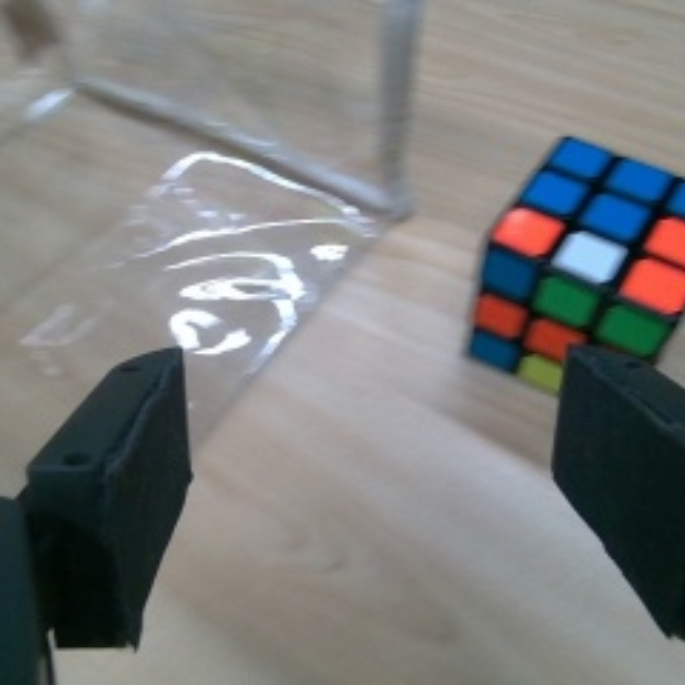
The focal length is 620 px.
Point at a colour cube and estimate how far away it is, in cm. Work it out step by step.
Location: (606, 235)
Endpoints: (536, 383), (641, 164)
Size in pixels = sqrt((641 - 536)^2 + (383 - 164)^2) = 243 px
Actual size ≈ 7.5 cm
Depth = focal length * actual size / size in pixels = 620 * 7.5 / 243 = 19.1 cm
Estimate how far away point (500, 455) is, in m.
0.20
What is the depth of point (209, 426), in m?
0.21
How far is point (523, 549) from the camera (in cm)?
18.4
